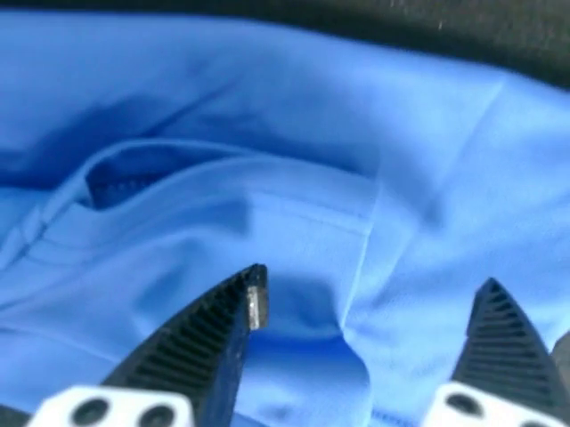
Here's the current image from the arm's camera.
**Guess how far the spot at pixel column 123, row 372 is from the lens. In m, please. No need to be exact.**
Around 0.08 meters.

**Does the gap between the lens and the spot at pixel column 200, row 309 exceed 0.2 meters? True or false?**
False.

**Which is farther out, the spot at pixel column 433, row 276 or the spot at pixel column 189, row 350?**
The spot at pixel column 433, row 276.

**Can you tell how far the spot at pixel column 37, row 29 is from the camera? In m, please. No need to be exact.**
Around 0.15 meters.

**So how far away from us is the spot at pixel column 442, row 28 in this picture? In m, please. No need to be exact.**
Around 0.14 meters.

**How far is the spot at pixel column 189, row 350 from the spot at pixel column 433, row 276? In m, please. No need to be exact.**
Around 0.10 meters.

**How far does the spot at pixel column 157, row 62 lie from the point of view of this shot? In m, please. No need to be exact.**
Around 0.14 meters.

